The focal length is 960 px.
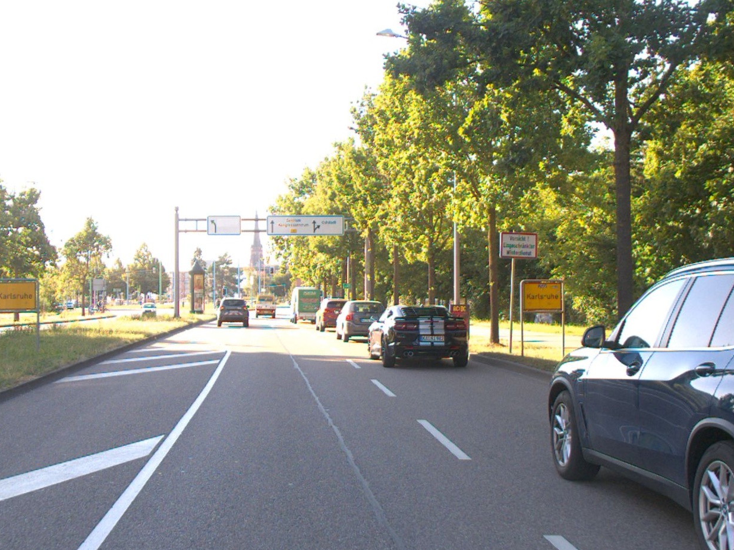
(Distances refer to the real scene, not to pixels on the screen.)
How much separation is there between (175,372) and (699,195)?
20657mm

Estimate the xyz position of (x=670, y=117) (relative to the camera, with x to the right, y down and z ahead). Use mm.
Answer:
(6477, -3208, 21079)

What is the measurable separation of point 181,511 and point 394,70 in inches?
559

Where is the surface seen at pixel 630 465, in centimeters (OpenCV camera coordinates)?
(193, 134, 717)

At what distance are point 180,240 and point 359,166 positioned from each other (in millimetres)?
19129

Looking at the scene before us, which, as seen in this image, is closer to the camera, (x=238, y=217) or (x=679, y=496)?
(x=679, y=496)

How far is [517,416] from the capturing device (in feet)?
41.7

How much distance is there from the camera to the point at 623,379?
722 centimetres

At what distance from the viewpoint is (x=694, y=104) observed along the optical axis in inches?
805

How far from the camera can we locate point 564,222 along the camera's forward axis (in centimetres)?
5182

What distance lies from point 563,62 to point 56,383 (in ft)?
34.8

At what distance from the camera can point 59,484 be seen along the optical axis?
25.5 feet

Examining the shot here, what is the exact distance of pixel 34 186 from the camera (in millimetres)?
75078

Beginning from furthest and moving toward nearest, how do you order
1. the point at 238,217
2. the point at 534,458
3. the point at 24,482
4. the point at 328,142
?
the point at 238,217 → the point at 328,142 → the point at 534,458 → the point at 24,482

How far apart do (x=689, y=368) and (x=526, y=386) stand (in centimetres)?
1083

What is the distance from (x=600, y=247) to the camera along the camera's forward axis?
4740 cm

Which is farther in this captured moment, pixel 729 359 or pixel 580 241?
pixel 580 241

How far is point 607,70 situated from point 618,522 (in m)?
11.9

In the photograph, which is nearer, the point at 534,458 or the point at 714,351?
the point at 714,351

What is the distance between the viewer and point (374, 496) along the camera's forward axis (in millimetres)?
7563

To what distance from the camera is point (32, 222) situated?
243 feet

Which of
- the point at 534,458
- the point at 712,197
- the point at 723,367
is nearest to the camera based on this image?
the point at 723,367

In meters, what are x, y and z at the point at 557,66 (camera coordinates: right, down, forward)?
(3.43, -3.61, 17.75)
